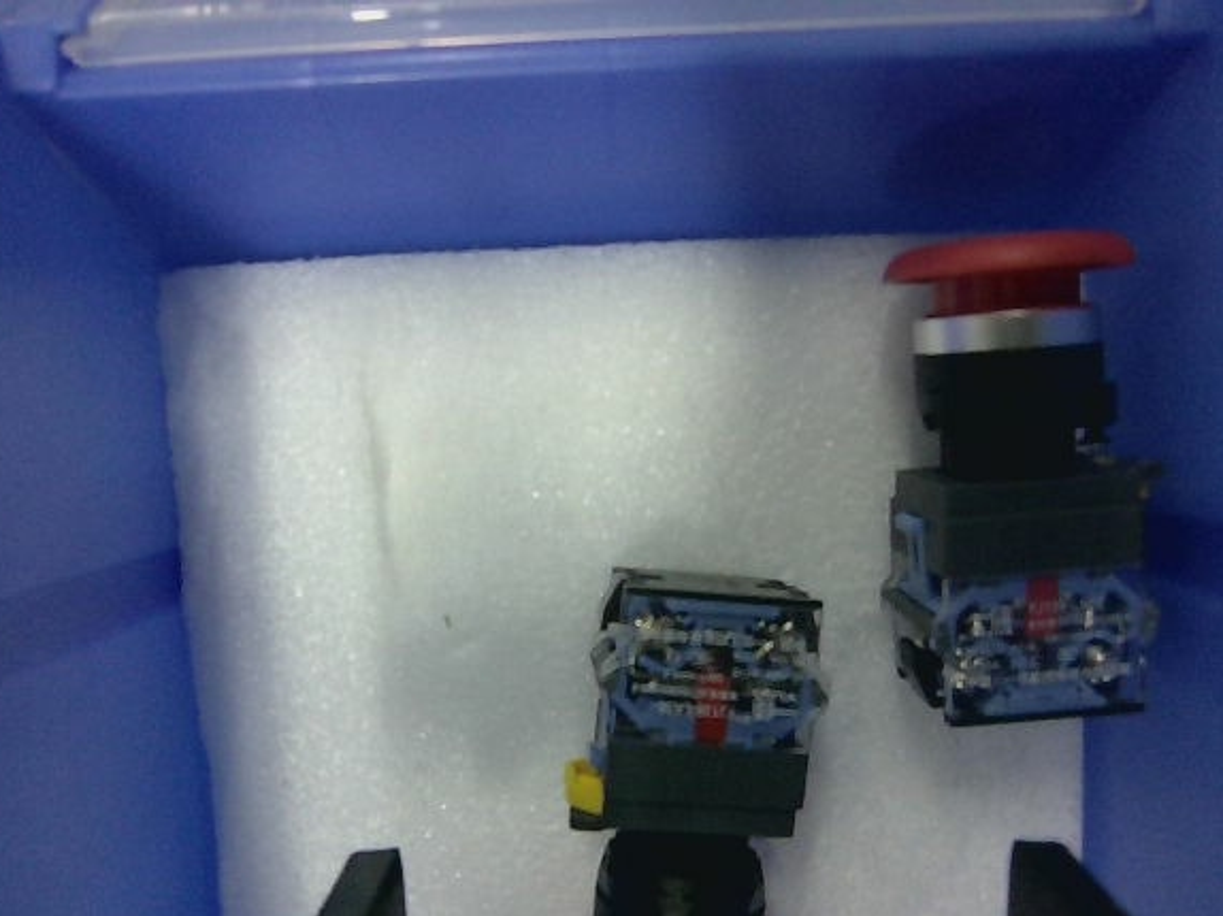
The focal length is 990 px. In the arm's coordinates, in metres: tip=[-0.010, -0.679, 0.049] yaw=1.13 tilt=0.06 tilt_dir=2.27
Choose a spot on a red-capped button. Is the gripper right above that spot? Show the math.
Red-capped button: at (1006, 271)
Spot straight below the gripper: (695, 856)
Gap right in the picture ≈ 0.050 m
Gap up in the picture ≈ 0.095 m
Picture right, in the arm's axes = (cos(yaw), sin(yaw)) = (cos(1.13), sin(1.13)) = (0.427, 0.904)
Picture up, in the arm's axes = (-sin(yaw), cos(yaw)) = (-0.904, 0.427)
Move = gap right × picture right + gap up × picture up = 0.050 × (0.427, 0.904) + 0.095 × (-0.904, 0.427) = (-0.065, 0.086) m
New position = tip + move = (-0.010, -0.679) + (-0.065, 0.086) = (-0.075, -0.593) m
Length of the move = √((-0.065)² + 0.086²) = 0.108 m
Lined up (within 0.02 m)? 0.108 ≥ 0.02, so no
